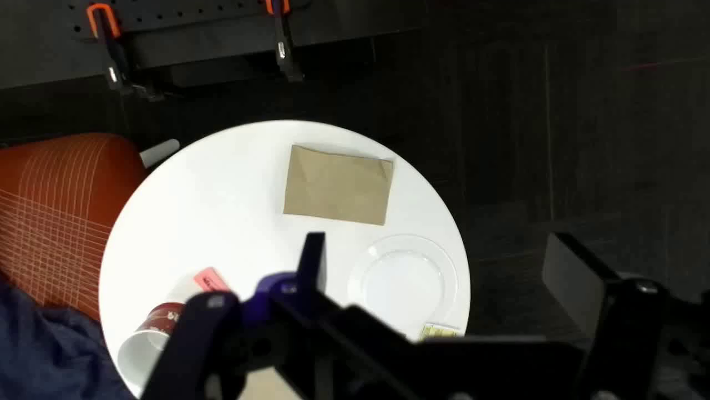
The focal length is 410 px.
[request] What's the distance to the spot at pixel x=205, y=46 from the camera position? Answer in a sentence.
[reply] The z-distance from the camera to the spot at pixel x=205, y=46 is 51.7 cm.
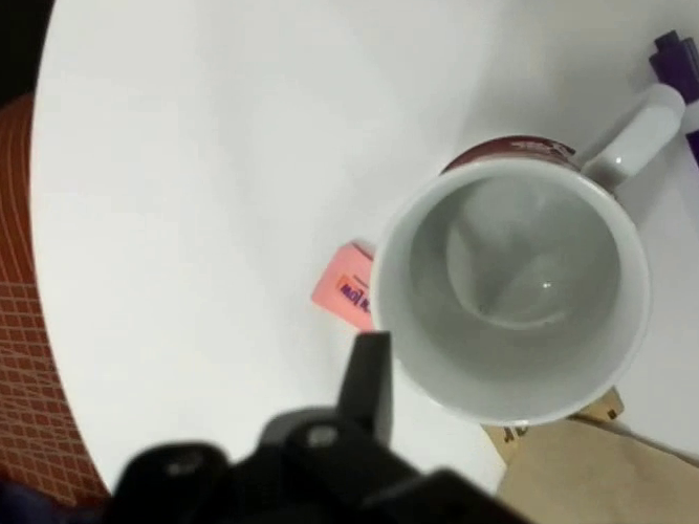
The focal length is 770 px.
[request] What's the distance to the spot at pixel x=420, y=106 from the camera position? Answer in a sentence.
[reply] The z-distance from the camera to the spot at pixel x=420, y=106 is 33.3 cm.
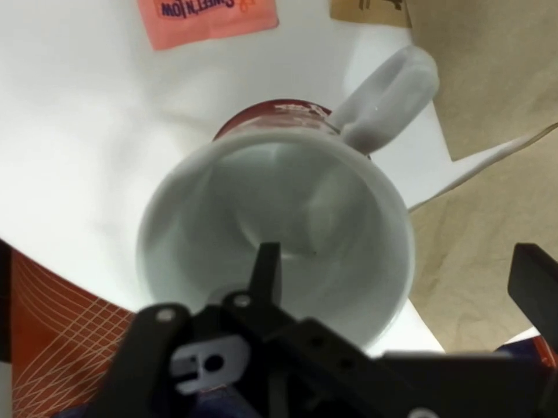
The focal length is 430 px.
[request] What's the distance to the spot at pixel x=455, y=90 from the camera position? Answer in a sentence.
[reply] The z-distance from the camera to the spot at pixel x=455, y=90 is 21.1 cm.
